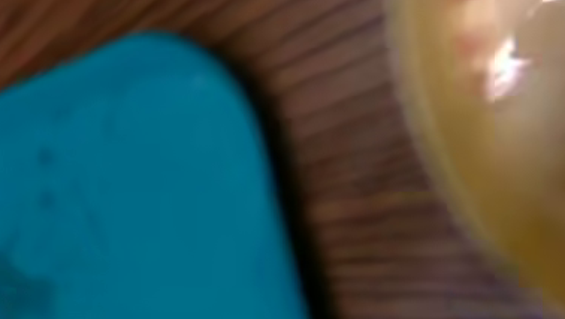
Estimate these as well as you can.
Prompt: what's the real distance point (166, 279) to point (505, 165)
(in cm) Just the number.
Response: 14.2

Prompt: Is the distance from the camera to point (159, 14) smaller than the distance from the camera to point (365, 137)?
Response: no

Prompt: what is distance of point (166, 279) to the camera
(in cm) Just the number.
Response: 20.8

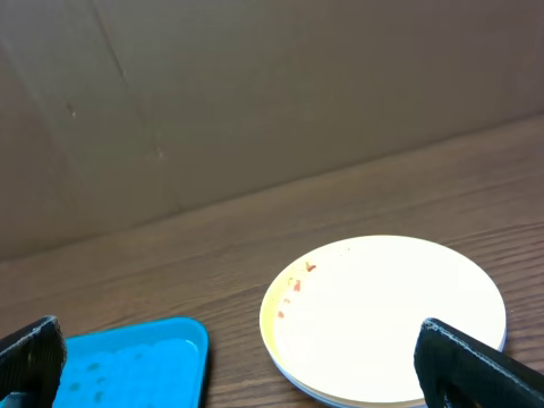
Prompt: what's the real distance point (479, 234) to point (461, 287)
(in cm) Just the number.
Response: 11.1

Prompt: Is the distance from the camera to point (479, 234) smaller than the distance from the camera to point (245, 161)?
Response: yes

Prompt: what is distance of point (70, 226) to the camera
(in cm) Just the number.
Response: 64.9

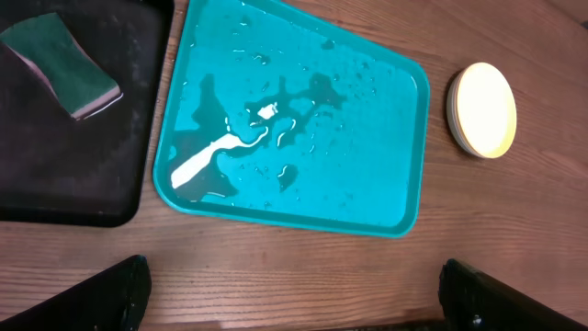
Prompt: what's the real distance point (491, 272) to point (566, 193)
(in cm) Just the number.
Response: 33.8

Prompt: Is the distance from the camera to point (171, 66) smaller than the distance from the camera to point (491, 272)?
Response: yes

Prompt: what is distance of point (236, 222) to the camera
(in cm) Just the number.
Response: 39.2

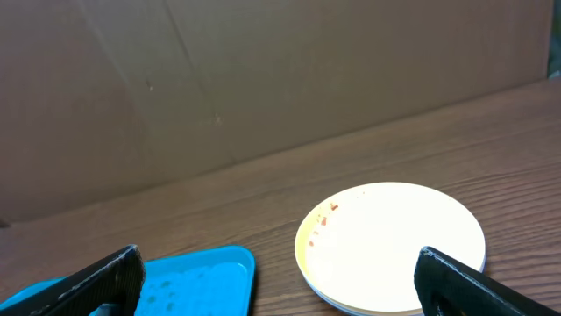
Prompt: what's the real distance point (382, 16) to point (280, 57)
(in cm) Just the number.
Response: 19.5

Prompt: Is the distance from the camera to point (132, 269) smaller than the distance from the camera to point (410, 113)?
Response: yes

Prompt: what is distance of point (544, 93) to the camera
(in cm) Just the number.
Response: 50.3

